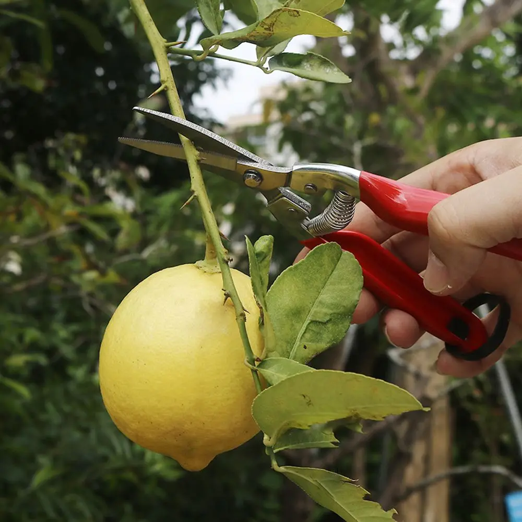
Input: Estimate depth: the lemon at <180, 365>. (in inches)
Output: 13.3 in
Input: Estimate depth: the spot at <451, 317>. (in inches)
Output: 18.6 in
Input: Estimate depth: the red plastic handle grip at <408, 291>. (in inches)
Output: 18.6 in
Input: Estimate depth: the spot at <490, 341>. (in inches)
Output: 18.8 in
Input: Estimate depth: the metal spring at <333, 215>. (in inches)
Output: 16.3 in
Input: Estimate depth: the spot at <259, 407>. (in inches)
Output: 12.1 in
